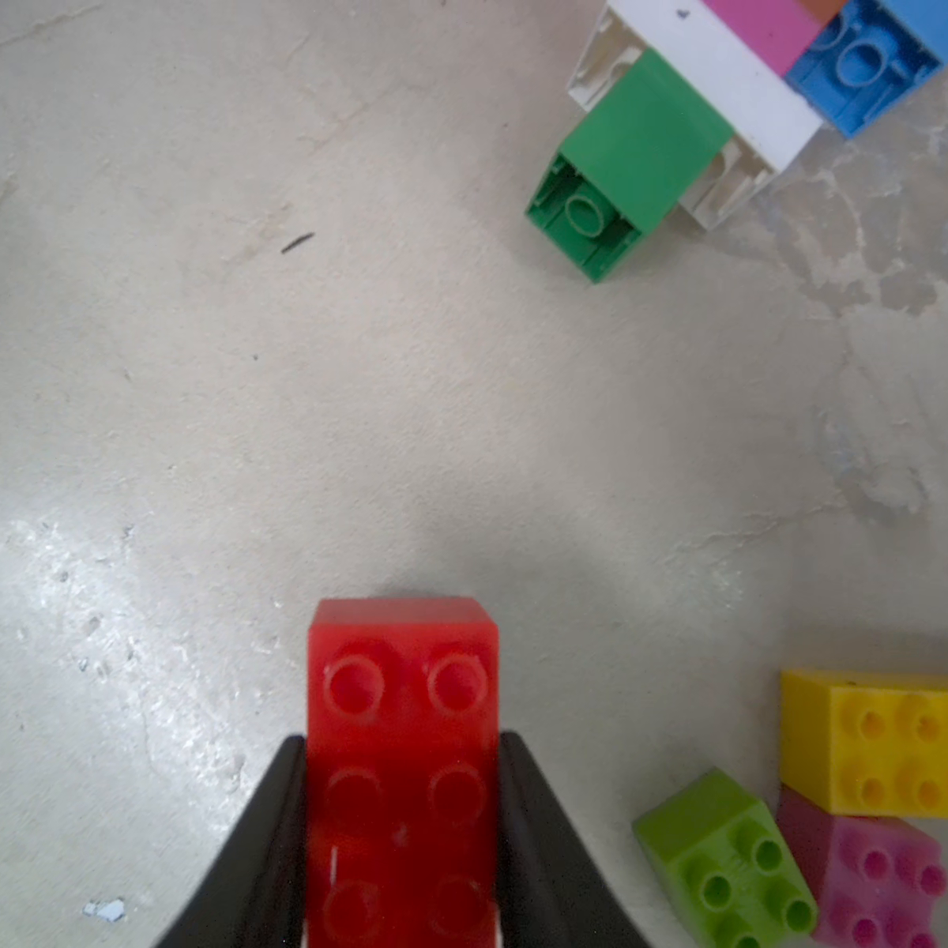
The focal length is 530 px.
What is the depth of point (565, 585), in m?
0.166
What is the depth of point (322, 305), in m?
0.165
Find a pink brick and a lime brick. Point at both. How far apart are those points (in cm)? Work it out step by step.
Pink brick: at (869, 878), depth ≈ 14.1 cm
Lime brick: at (723, 863), depth ≈ 14.3 cm
Gap in the image plane ≈ 3.8 cm
Depth gap = 14.3 - 14.1 = 0.2 cm
Total distance = sqrt(gap in the image plane^2 + depth gap^2) = sqrt(3.8^2 + 0.2^2) = 3.8 cm
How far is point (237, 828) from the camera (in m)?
0.074
